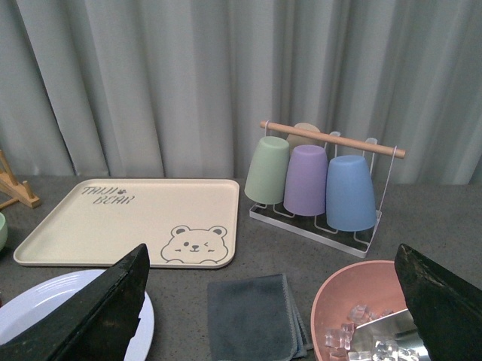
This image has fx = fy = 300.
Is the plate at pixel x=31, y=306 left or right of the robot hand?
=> left
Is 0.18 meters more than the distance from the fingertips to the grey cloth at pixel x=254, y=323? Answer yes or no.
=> no
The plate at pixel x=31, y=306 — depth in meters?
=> 0.404
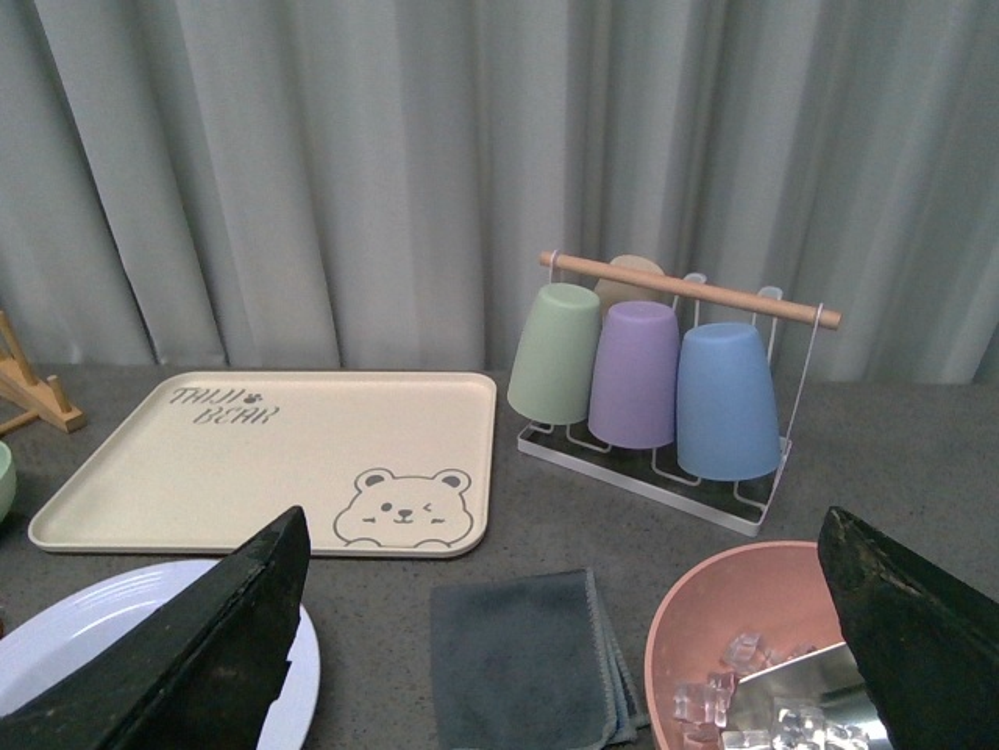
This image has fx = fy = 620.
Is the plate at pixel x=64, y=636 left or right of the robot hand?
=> left
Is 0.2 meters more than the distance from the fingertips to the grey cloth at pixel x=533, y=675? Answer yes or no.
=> no
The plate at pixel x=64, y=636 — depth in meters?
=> 0.404
